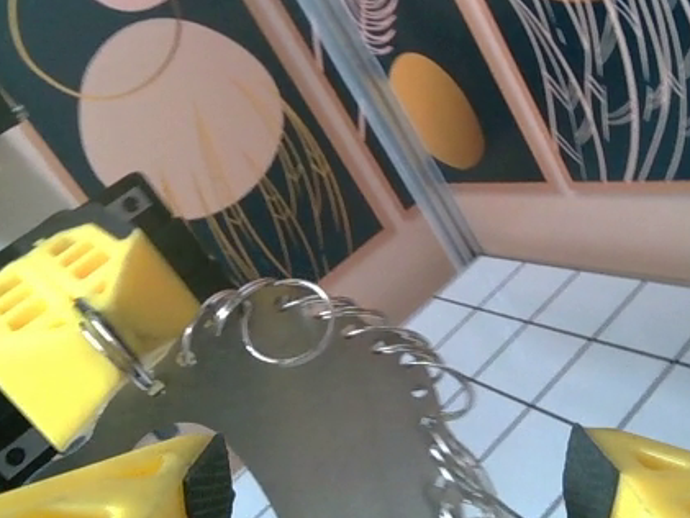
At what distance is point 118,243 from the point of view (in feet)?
0.592

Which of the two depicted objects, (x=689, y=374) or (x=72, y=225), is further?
(x=689, y=374)

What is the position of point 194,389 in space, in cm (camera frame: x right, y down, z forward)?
(-3.6, 3.1, 15.8)

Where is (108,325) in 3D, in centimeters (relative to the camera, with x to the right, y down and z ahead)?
(-5.4, 1.5, 15.4)

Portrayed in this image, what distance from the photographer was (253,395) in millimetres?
161

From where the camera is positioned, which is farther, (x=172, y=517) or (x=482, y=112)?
(x=482, y=112)

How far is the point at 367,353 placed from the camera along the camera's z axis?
0.163 metres

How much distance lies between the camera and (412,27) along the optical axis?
2.568 feet

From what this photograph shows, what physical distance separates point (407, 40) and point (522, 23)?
0.668ft

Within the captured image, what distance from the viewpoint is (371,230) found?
0.959 metres

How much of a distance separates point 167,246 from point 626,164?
54.7cm

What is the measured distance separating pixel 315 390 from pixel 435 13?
0.663m

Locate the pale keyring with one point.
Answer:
(353, 456)

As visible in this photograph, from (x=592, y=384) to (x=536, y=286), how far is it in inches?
8.38

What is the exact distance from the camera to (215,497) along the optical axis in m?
0.091

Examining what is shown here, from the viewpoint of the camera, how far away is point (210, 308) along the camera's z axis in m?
0.162

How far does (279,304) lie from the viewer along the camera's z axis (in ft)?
0.540

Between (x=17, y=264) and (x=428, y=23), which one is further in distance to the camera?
(x=428, y=23)
